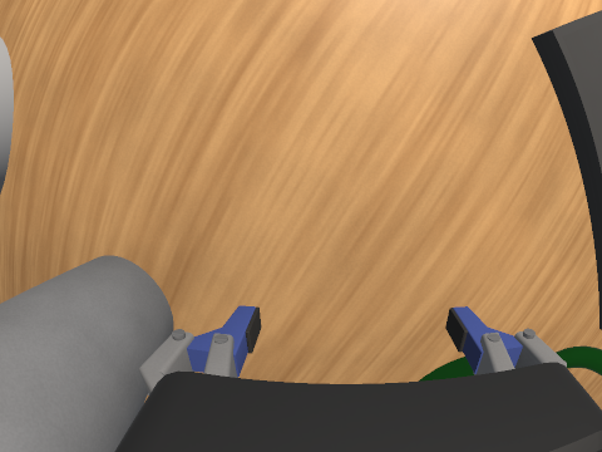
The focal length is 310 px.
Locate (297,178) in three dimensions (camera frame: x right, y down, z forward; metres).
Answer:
(-0.001, -0.016, 0.106)

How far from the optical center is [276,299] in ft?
0.392

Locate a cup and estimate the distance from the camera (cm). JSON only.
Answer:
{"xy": [49, 364], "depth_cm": 5.5}

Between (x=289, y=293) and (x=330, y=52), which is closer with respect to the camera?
(x=330, y=52)

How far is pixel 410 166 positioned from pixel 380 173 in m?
0.011

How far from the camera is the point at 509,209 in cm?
10.4

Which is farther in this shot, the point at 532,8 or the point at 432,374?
the point at 432,374

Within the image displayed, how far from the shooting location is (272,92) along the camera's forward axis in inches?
3.87

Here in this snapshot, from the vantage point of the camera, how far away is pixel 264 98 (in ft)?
0.325

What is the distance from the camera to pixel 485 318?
0.387 feet

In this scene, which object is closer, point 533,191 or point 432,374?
point 533,191

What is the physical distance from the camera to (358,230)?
110 millimetres

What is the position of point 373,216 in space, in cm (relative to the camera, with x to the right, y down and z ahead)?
(2.6, -0.3, 10.8)

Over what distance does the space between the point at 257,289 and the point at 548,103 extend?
14.1cm

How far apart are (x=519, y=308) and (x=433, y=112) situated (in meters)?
0.098

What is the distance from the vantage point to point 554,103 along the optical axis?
90 mm

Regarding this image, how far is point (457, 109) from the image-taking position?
9.5 cm

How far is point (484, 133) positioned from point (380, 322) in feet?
0.279
